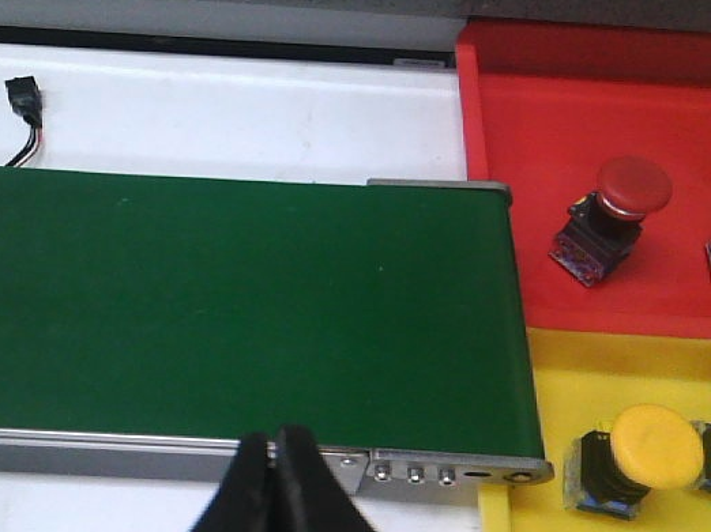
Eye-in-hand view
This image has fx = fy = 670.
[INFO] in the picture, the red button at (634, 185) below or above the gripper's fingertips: above
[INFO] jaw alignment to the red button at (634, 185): 19 cm right and 0 cm up
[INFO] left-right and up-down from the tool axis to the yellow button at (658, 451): 16 cm right and 9 cm down
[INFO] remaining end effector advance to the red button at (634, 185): 26 cm
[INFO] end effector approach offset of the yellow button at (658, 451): 15 cm
